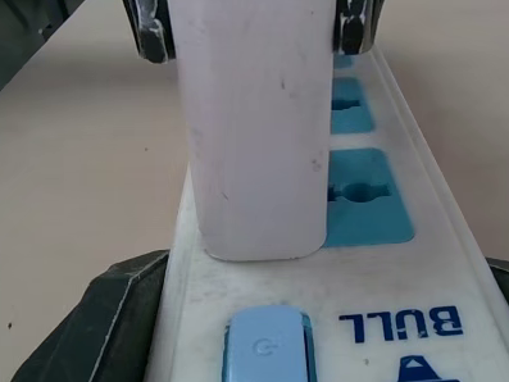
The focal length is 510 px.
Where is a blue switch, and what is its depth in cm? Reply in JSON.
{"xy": [267, 363], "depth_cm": 7.0}
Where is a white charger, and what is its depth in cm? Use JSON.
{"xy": [251, 95], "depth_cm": 7.3}
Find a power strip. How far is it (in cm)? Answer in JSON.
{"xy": [391, 337], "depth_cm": 7.5}
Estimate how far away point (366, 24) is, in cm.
7.3
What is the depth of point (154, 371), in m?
0.074
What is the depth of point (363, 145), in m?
0.116
